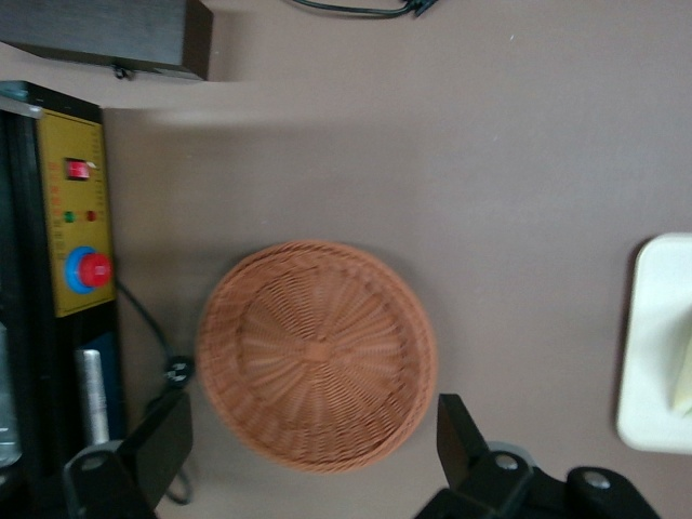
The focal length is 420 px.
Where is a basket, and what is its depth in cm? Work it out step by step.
Position in the image: (318, 355)
Edges: (231, 270), (403, 441)
Span in pixels = sqrt((403 - 231)^2 + (441 - 270)^2) = 243 px
Physical span ≈ 29.2 cm
Depth = focal length * physical span / span in pixels = 420 * 29.2 / 243 = 50.5 cm
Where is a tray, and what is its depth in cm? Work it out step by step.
Position in the image: (653, 357)
Edges: (653, 238), (653, 451)
Span in pixels = 451 - 238 = 213 px
Physical span ≈ 26.8 cm
Depth = focal length * physical span / span in pixels = 420 * 26.8 / 213 = 52.8 cm
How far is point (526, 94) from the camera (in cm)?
48.4
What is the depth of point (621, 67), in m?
0.468
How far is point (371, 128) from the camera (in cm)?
51.0
